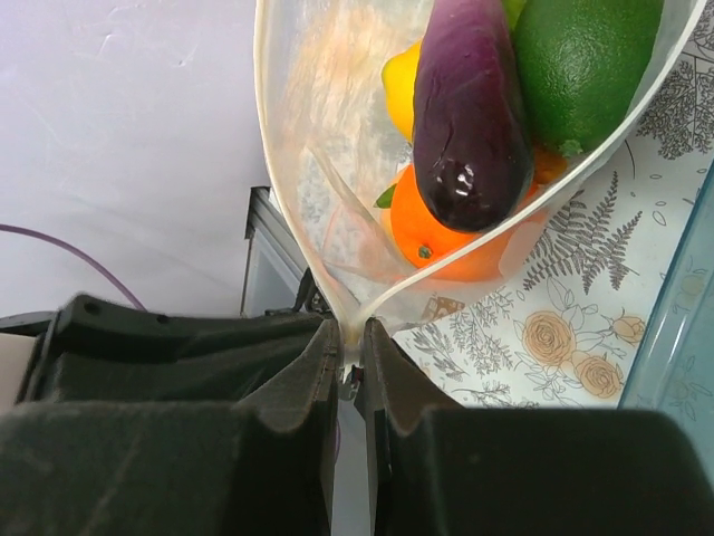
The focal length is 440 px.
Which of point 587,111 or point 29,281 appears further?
point 29,281

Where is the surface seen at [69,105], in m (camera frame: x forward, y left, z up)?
(0.509, 0.338, 0.197)

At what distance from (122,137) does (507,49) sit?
0.537 metres

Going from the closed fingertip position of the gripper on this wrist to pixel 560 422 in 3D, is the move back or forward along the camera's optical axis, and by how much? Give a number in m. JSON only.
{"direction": "back", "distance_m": 0.116}

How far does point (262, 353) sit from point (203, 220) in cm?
52.8

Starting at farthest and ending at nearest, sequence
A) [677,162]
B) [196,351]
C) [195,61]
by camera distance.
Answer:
[195,61] > [677,162] > [196,351]

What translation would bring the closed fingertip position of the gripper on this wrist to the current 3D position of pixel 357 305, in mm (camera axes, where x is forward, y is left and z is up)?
(-1, -1, 8)

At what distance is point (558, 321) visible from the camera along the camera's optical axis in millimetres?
304

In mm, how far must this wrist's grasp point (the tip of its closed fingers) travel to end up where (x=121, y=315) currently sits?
126

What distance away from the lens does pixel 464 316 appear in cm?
37.2

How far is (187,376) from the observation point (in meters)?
0.193

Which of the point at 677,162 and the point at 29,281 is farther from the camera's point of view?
the point at 29,281

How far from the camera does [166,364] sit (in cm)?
19.5

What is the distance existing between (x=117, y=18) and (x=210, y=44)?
103mm

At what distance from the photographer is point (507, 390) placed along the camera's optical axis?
13.61 inches

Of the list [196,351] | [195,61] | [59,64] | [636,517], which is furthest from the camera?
[195,61]

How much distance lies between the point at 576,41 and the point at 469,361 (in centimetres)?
26.9

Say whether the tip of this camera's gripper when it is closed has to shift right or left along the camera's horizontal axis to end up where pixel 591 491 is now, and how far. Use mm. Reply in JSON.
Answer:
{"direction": "right", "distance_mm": 18}

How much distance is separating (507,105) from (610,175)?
15.2 centimetres

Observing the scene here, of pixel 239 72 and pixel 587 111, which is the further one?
pixel 239 72

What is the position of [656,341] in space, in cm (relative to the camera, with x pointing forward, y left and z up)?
(25.4, -17.5, -4.0)

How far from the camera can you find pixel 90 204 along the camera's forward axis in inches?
23.07

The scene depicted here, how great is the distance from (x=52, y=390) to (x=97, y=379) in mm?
16

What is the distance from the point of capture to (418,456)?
0.036 metres

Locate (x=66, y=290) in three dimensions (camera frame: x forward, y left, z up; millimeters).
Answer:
(642, 431, -26)

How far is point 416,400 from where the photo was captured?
0.262ft

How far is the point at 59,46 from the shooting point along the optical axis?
1.555ft
